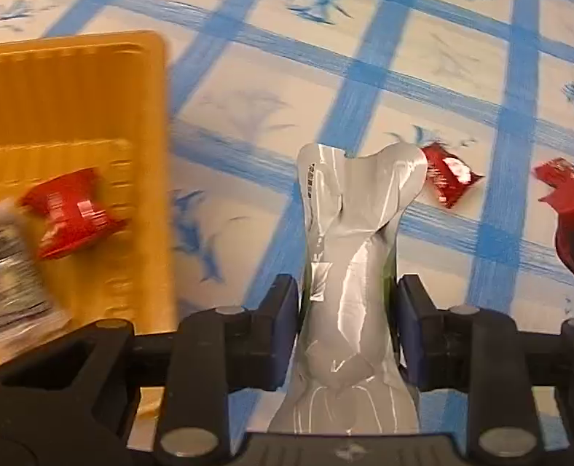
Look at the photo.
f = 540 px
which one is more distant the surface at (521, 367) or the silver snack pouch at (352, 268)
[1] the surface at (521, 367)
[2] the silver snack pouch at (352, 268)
2
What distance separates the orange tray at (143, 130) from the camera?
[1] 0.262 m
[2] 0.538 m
1
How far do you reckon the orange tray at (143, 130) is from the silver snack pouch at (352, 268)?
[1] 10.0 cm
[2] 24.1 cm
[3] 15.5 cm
3
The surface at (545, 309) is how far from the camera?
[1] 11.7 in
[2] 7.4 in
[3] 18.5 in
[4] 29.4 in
1
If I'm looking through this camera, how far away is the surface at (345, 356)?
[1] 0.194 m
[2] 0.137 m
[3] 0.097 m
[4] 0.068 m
2
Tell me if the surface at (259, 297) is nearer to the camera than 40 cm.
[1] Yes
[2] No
1
